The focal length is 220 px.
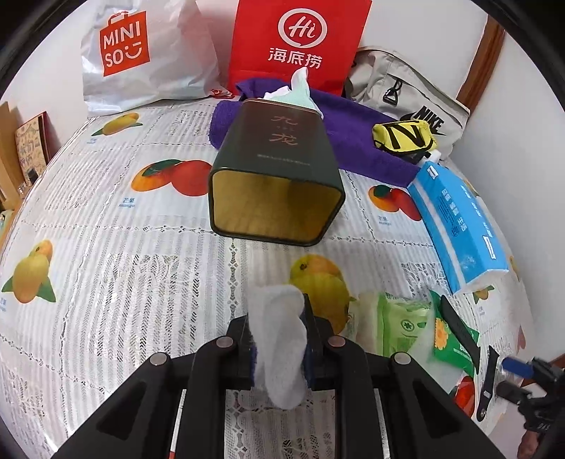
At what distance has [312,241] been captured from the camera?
0.532 ft

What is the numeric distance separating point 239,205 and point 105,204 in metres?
0.133

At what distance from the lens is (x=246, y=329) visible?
0.086 meters

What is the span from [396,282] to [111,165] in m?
0.306

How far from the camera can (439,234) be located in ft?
0.645

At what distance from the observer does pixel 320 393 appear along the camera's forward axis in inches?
4.15

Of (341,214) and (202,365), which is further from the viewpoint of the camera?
(341,214)

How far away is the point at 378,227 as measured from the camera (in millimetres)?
197

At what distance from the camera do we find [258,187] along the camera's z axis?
0.117 metres

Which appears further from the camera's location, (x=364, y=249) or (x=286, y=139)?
(x=364, y=249)

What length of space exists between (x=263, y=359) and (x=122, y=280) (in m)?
0.111

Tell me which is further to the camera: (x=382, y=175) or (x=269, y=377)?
(x=382, y=175)

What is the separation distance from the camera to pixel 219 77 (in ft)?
0.995

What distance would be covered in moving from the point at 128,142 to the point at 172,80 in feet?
0.416

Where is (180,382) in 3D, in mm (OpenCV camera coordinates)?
(-37, 51, 62)

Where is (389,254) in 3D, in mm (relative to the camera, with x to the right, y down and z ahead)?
(102, 8, 181)

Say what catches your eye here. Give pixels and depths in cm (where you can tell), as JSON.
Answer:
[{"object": "grey Nike bag", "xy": [405, 95], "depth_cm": 30.6}, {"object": "dark green tin", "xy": [279, 177], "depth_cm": 11.1}, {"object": "purple towel", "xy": [356, 141], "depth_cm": 21.2}, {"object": "yellow pouch", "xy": [403, 135], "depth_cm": 26.7}, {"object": "white Miniso bag", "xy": [141, 53]}, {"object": "blue tissue pack", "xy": [456, 226], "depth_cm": 17.0}]

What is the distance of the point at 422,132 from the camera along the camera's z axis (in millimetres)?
250
